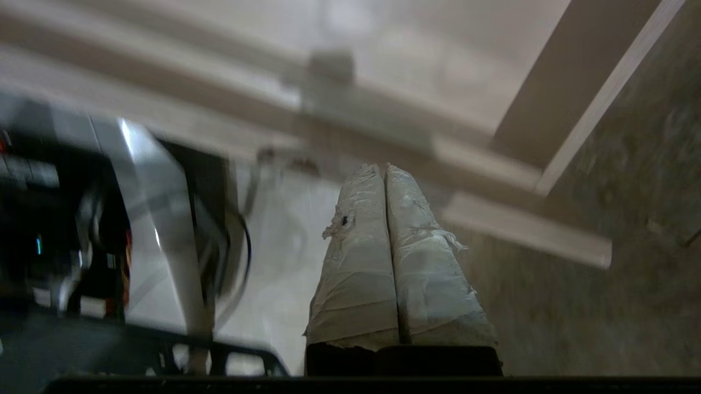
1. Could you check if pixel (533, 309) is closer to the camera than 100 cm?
yes
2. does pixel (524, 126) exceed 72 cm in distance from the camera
no
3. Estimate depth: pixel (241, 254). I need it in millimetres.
About 811 mm from the camera.
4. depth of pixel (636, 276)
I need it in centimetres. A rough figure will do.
Maybe 36 cm.
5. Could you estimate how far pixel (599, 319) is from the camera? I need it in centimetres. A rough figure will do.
Depth: 39 cm.
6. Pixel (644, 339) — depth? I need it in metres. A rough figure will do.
0.34 m.
